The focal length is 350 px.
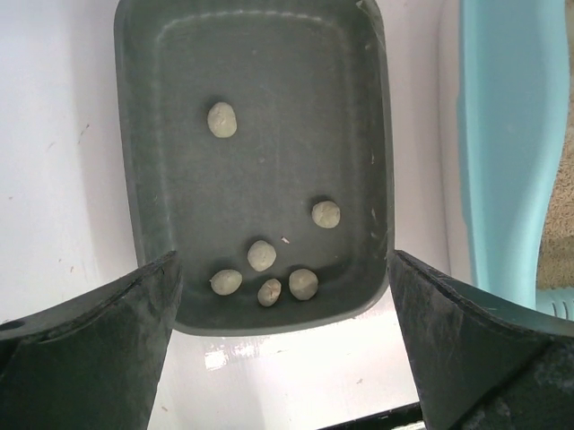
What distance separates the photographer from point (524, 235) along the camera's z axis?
30.6cm

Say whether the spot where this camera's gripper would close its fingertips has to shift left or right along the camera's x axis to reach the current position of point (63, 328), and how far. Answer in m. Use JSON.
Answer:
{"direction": "left", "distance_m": 0.045}

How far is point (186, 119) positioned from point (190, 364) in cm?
28.0

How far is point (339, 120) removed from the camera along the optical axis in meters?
0.403

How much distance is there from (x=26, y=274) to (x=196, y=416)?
25.1 centimetres

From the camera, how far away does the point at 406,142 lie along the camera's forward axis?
416 millimetres

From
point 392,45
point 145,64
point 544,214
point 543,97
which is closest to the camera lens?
point 543,97

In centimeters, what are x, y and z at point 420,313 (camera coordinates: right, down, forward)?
(4.3, 3.2, 11.4)

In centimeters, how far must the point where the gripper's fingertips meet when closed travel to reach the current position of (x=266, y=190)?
25.5

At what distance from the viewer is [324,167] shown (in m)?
0.405

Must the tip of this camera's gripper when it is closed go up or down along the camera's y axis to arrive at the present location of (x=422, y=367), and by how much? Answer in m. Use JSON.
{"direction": "down", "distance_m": 0.031}

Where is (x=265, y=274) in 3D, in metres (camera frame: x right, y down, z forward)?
(-0.027, 0.068, 0.404)

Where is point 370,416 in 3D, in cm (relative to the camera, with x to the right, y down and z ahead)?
(10.4, 25.7, 44.3)

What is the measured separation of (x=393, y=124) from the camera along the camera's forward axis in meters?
0.412

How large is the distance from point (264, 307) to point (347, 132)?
0.221 metres

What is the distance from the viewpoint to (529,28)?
0.905 ft

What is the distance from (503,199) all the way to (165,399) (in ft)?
1.384

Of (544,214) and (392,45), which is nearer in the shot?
(544,214)

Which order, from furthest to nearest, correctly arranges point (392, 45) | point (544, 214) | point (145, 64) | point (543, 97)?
1. point (392, 45)
2. point (145, 64)
3. point (544, 214)
4. point (543, 97)

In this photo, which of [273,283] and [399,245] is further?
[399,245]

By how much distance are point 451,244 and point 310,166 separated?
192 mm

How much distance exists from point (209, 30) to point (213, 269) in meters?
0.262

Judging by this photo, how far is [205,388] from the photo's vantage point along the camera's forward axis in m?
0.411

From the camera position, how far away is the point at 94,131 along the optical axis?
37.1 cm

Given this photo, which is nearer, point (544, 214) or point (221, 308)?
point (544, 214)

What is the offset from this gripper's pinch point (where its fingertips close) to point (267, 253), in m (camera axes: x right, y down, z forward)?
(-0.022, 0.023, 0.239)

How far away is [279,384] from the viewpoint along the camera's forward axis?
42.3cm
